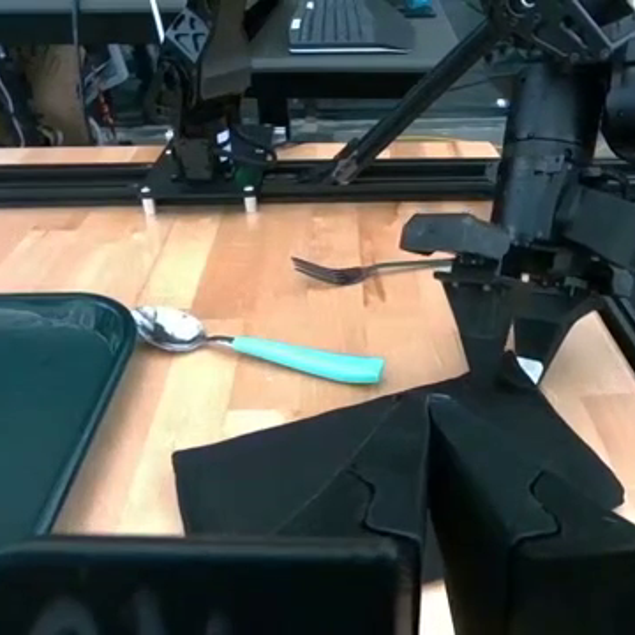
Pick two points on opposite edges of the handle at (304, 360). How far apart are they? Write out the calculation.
True size ≈ 10.6 cm
Edge pixels: (237, 349), (380, 373)
Size in pixels = √((380 - 237)² + (373 - 349)²) = 145 px
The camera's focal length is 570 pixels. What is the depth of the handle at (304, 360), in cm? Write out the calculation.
Depth = focal length · true size / size in pixels = 570 · 10.6 / 145 = 41.7 cm
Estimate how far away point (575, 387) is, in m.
0.396
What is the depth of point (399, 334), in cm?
44.0
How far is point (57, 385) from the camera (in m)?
0.387
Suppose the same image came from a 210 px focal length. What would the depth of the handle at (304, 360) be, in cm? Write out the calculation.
Depth = focal length · true size / size in pixels = 210 · 10.6 / 145 = 15.4 cm
